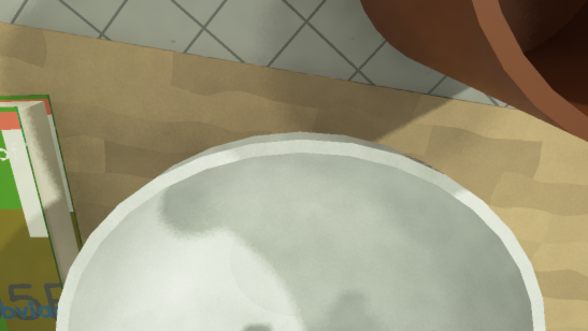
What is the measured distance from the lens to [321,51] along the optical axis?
0.141m

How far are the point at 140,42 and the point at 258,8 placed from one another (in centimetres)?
4.1

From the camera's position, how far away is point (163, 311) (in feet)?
0.500

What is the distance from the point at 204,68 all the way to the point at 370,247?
8.8 centimetres

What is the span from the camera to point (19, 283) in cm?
14.8

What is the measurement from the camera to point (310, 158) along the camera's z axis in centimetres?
13.4

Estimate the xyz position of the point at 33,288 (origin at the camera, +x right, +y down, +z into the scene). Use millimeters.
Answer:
(-91, 43, 148)

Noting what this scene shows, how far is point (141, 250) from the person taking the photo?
13.5 centimetres

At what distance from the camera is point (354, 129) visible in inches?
5.86

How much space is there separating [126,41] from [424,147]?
0.355 ft

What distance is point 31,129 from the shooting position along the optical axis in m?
0.135

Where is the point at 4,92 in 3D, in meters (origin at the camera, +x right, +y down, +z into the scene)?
(-0.098, -0.025, 0.142)

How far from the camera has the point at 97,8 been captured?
0.135 meters

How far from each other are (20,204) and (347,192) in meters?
0.108
